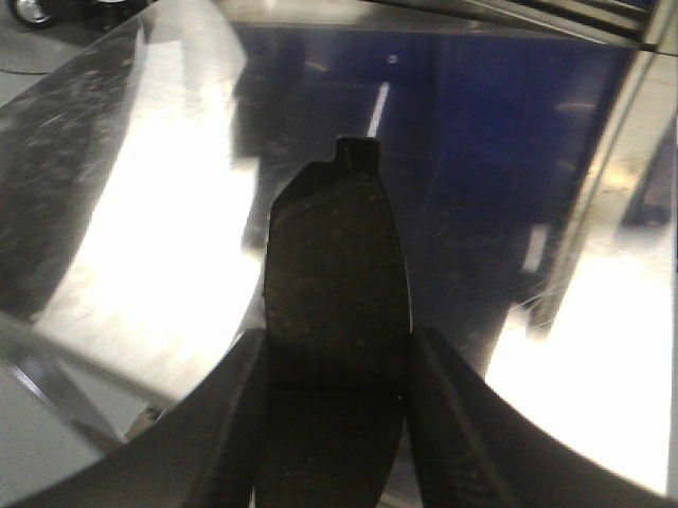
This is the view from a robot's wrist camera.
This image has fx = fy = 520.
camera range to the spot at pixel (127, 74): 0.530 metres
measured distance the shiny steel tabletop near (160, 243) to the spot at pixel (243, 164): 0.100 metres
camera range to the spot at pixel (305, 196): 0.122 metres
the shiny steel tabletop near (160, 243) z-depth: 0.374 metres
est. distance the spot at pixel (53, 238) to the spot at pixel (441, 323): 0.283 metres
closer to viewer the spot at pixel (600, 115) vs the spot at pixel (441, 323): the spot at pixel (441, 323)
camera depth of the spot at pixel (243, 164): 0.433 metres
